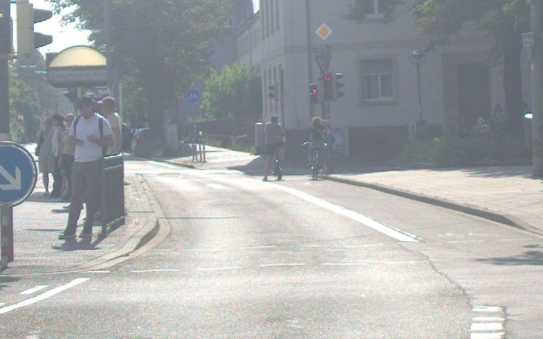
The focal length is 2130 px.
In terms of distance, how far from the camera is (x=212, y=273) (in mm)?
21069

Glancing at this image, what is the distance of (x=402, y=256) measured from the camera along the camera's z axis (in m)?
23.9

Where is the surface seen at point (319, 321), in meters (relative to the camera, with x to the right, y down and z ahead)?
(0.36, 1.11, 15.78)

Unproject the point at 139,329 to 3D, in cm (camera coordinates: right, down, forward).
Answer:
(-94, 114, 1532)

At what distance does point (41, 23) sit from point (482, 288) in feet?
20.8

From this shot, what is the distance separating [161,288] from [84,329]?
152 inches

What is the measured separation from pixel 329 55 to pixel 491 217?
46.2 meters

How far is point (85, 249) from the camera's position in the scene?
24.4m

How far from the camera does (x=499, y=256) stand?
23450 mm

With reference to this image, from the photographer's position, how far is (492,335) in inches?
578

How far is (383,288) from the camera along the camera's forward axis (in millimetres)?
18798

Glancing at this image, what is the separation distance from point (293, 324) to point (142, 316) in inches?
59.9

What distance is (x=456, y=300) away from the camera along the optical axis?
57.3ft

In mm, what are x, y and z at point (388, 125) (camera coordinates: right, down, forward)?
(4252, -1559, 77498)

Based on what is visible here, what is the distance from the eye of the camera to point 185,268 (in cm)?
2163

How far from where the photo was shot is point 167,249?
82.9 ft
